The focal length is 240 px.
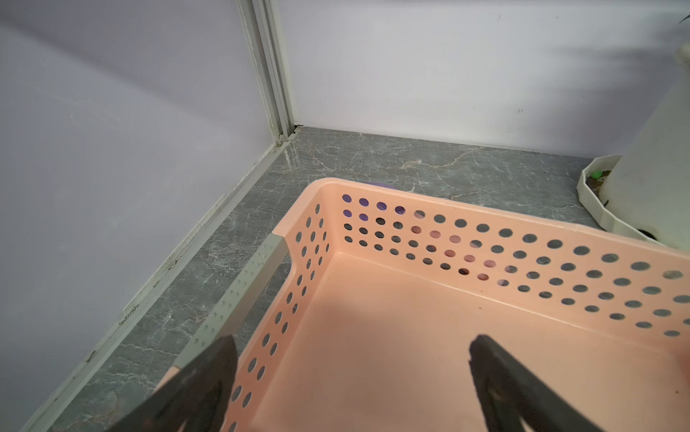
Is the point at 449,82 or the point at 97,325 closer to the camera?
the point at 97,325

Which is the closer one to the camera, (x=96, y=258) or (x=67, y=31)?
(x=67, y=31)

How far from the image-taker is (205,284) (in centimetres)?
23.8

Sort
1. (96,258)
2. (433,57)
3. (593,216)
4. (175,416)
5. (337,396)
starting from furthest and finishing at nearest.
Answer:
(433,57)
(593,216)
(96,258)
(337,396)
(175,416)

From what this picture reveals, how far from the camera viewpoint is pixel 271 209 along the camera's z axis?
0.997 ft

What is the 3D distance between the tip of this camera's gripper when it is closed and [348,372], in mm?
100

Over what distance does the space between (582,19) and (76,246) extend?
1.939 feet

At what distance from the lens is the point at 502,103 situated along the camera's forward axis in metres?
0.368

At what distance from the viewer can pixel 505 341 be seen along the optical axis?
0.605 ft

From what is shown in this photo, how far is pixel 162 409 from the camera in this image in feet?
0.199

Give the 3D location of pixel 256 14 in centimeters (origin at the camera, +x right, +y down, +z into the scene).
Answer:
(-13.5, -27.4, 35.9)

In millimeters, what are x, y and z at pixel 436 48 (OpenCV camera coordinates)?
(128, -220, 348)

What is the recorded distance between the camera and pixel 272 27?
1.256 feet

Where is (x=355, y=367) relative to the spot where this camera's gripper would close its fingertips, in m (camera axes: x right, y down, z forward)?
(0.005, 0.056, 0.083)

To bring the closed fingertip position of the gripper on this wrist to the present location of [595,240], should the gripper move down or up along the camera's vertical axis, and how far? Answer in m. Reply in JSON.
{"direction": "up", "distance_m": 0.034}

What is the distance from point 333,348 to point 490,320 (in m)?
0.127

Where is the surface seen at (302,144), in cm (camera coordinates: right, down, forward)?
(-7.6, -10.6, 40.7)

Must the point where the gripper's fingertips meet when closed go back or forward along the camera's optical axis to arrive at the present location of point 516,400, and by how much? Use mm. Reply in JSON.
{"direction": "back", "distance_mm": 25}

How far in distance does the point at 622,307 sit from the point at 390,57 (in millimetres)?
371

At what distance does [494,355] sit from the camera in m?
0.081

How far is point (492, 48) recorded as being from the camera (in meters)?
0.331

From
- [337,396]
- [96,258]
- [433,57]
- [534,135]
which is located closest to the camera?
[337,396]

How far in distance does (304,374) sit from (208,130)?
31.5 cm

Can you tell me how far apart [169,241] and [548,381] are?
1.306 feet

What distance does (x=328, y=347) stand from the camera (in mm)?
188

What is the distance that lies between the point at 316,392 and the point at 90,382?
177 mm

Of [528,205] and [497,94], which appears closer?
[528,205]
